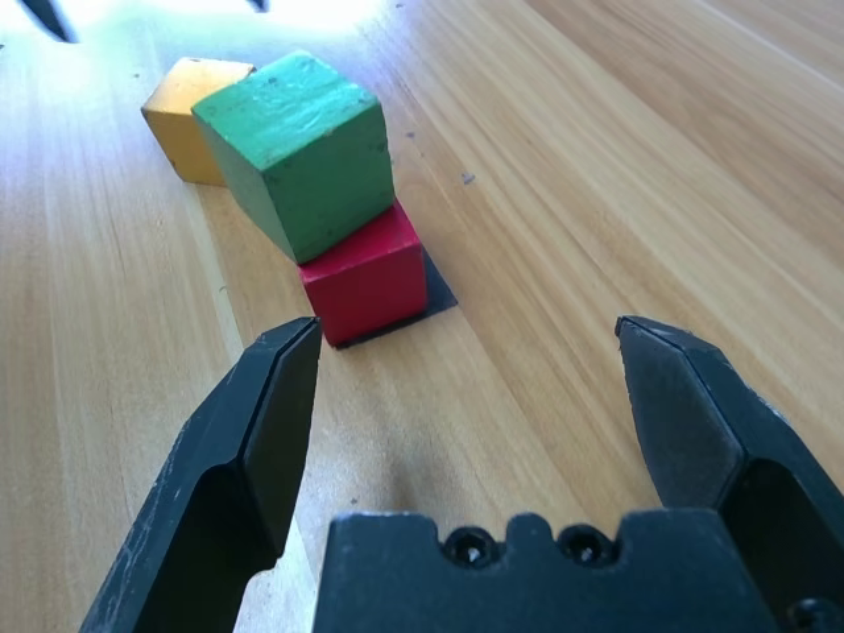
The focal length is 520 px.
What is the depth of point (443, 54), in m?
0.294
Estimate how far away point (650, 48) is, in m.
0.279
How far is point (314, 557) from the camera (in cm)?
15.1
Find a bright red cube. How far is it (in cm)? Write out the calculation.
Pixel: (365, 280)
Opposite edges: (312, 306), (424, 250)
Size in pixels = √((424 - 312)² + (306 - 250)²) = 125 px
Real size ≈ 4.1 cm
Depth = focal length × real size / size in pixels = 520 × 4.1 / 125 = 17.1 cm
